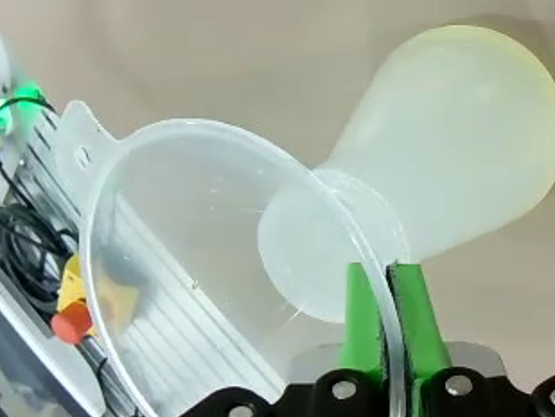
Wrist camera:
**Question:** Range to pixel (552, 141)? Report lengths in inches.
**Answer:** Roughly 11.6 in.

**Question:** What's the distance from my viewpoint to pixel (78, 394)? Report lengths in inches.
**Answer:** It's about 31.0 in away.

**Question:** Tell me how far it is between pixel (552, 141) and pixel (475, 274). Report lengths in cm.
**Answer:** Best guess: 9.3 cm.

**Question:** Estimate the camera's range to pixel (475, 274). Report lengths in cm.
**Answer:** It's about 35.0 cm away.

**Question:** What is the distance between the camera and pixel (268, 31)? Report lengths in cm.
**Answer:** Roughly 36.6 cm.

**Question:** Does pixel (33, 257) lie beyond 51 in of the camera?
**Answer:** no

